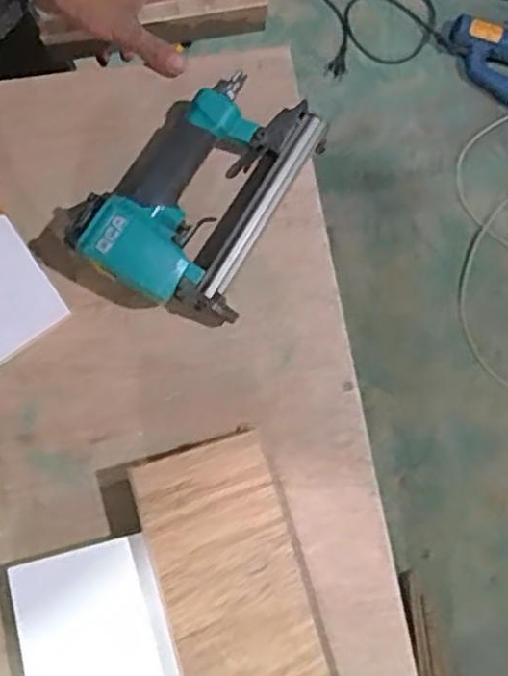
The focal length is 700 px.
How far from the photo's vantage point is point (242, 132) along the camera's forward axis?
56.4 centimetres

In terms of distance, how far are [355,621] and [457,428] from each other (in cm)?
101.8

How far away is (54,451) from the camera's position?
53.7cm

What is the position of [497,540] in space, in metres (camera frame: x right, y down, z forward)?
(0.453, 0.369, 1.494)

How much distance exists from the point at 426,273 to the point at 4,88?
1.152 metres

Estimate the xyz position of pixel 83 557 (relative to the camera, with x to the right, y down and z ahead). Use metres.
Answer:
(-0.125, 0.152, 0.520)

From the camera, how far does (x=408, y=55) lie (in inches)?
65.56

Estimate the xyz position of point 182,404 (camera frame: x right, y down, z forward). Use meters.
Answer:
(-0.058, 0.047, 0.552)

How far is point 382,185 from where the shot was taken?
5.190 ft

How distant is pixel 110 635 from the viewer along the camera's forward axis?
1.703 feet

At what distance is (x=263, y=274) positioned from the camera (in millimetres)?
566

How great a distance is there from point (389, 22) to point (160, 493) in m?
1.514

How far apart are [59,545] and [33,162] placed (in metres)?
0.301

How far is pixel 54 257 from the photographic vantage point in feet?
1.808

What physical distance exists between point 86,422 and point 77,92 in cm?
27.9

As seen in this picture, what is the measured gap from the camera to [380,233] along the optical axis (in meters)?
1.569

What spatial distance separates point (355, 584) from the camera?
0.562m

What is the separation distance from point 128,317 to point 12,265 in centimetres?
10.0
